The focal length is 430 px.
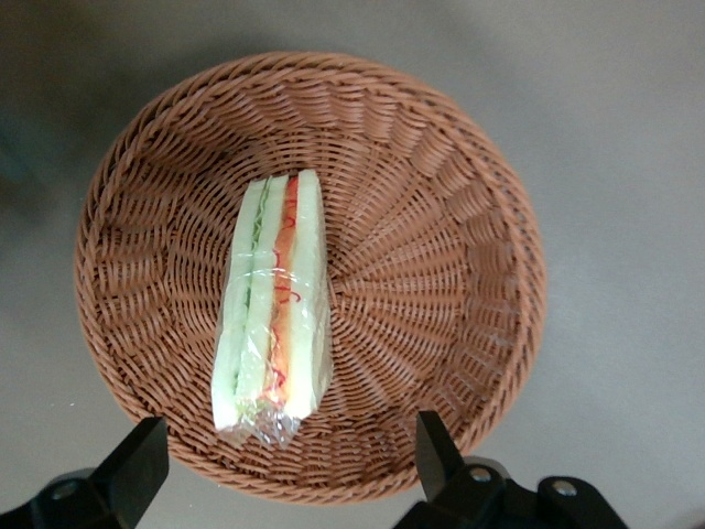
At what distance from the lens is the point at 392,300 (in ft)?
0.983

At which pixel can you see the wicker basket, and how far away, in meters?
(441, 277), 0.298 meters

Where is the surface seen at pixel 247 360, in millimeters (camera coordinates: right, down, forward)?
(-54, 46, 215)

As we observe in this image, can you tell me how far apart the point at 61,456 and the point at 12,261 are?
17.2 cm

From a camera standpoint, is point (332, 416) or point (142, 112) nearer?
point (142, 112)

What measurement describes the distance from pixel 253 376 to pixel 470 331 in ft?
0.518

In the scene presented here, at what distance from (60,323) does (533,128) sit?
38.0 centimetres

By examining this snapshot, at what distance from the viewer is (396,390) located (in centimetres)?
32.1

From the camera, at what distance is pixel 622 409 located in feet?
1.094

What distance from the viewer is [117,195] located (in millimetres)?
260

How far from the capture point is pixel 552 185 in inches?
11.52

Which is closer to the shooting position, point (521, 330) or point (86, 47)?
point (521, 330)

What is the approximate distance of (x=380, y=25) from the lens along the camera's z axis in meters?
0.272

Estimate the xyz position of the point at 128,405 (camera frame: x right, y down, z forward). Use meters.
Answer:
(-0.156, 0.092, 0.291)

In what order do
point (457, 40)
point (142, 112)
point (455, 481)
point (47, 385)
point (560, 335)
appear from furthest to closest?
point (47, 385) → point (560, 335) → point (457, 40) → point (142, 112) → point (455, 481)

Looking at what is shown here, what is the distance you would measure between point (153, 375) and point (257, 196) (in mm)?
151

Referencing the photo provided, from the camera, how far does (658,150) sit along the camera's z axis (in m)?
0.285

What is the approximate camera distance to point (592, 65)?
10.76 inches
